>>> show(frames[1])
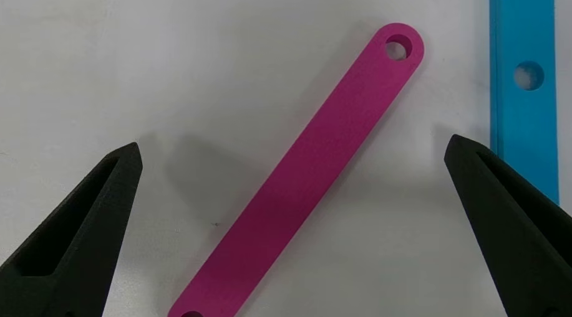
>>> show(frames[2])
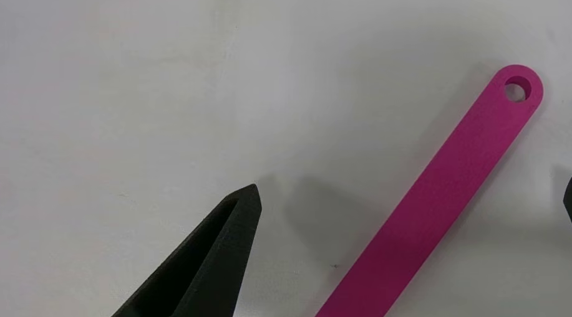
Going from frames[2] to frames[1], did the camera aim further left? no
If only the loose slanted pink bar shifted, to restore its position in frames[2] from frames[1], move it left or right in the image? right
